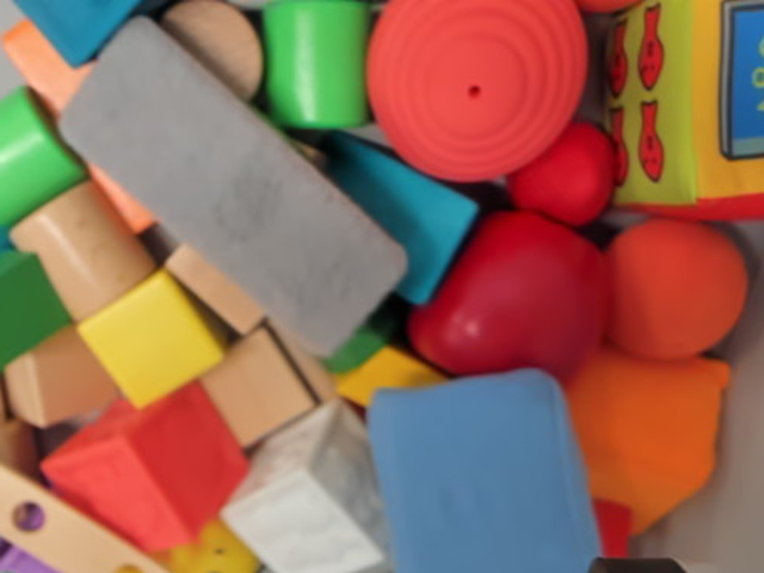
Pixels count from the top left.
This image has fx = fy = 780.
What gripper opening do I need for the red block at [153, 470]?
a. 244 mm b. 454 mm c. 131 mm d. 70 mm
d

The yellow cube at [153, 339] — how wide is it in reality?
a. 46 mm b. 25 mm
a

